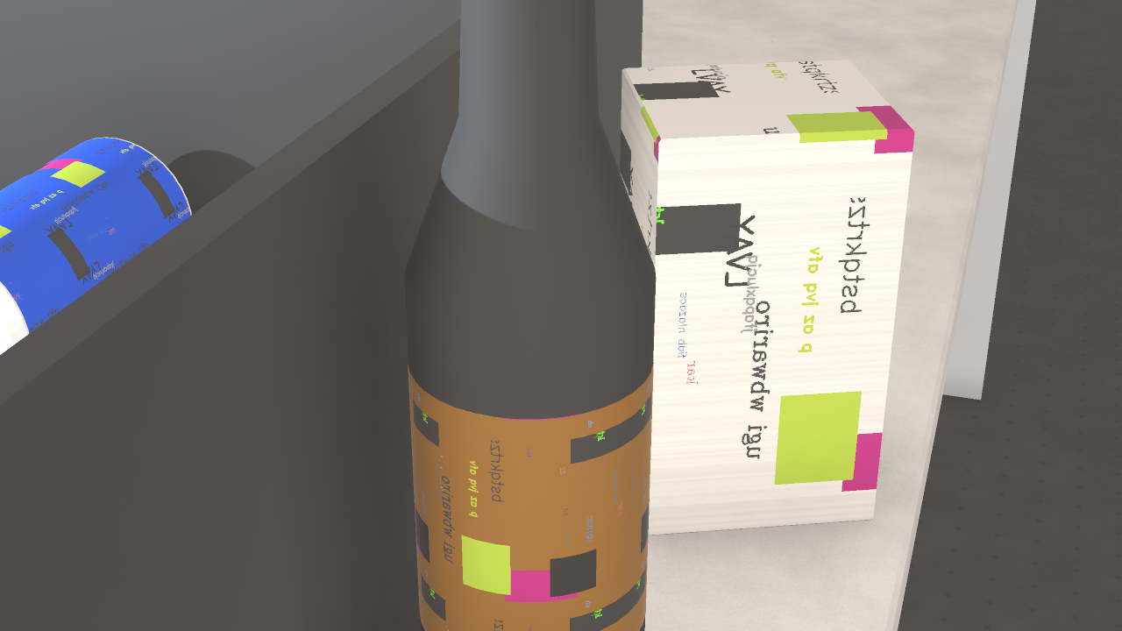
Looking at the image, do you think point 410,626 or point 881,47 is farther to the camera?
point 881,47

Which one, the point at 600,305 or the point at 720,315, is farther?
the point at 720,315

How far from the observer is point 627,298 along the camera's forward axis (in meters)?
0.363

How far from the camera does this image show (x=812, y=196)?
1.558 ft

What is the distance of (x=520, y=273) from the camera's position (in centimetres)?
35.3

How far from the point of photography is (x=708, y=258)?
1.575 feet

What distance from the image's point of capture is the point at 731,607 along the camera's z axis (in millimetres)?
489

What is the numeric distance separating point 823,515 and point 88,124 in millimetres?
373

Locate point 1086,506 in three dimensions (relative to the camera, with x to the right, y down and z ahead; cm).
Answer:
(60.5, 21.9, 183.7)

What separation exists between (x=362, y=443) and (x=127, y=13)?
33.4cm

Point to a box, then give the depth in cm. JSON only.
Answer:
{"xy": [766, 286], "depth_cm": 48.7}

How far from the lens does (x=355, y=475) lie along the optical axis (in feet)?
1.333

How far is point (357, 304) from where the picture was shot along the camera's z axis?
1.285 feet

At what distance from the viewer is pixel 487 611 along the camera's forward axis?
39.1cm

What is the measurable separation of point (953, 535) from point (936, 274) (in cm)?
114.6

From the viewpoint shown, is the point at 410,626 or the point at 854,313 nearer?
the point at 410,626

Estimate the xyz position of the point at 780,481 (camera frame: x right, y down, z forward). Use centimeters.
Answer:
(7.1, 5.4, 52.0)

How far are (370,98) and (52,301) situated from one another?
0.766ft
